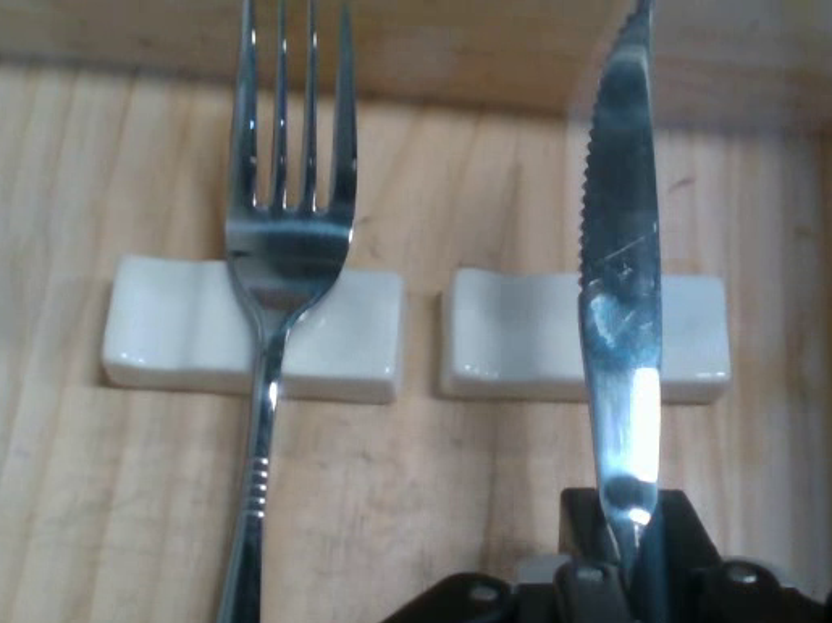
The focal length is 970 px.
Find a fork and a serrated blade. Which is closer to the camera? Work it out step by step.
Fork: pixel (285, 249), depth ≈ 25.1 cm
Serrated blade: pixel (619, 299), depth ≈ 17.7 cm
Comparison: 17.7 < 25.1
Closer to the camera: serrated blade
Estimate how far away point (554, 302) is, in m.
0.258
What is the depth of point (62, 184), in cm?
27.9
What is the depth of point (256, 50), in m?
0.256
